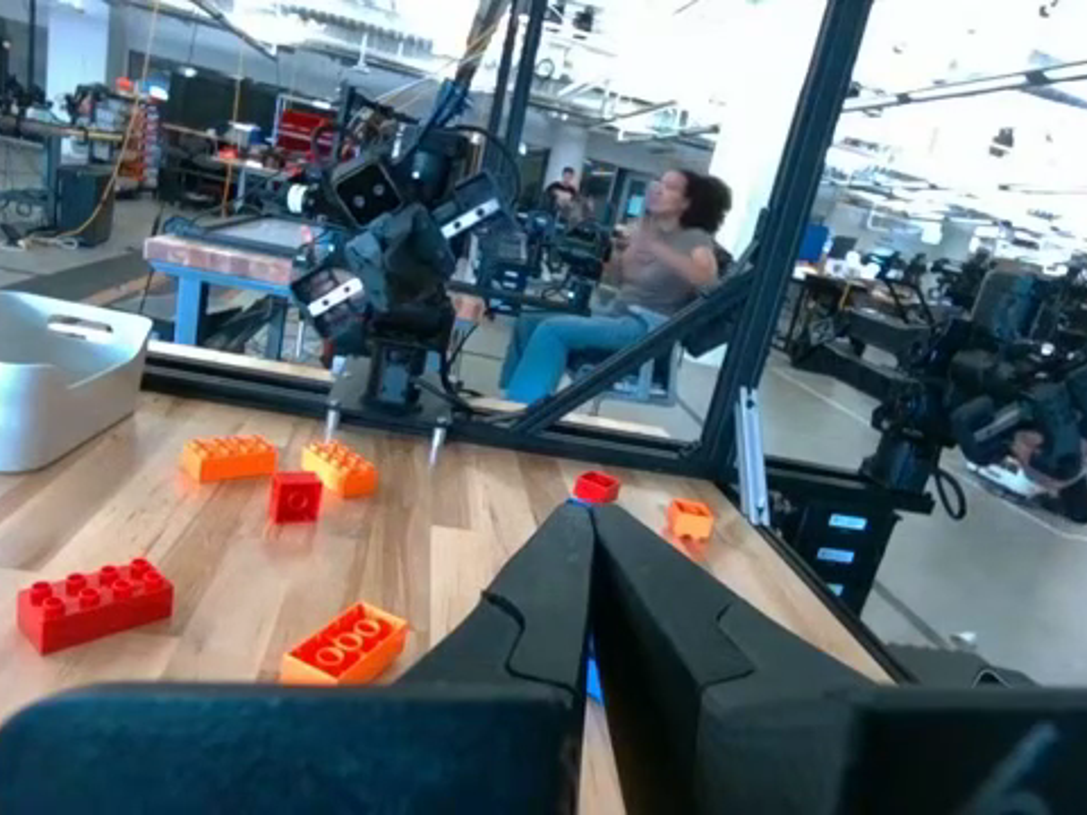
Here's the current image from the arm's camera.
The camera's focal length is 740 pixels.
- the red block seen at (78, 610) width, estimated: 0.035 m.
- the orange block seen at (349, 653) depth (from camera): 0.373 m.
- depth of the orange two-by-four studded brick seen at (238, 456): 0.577 m.
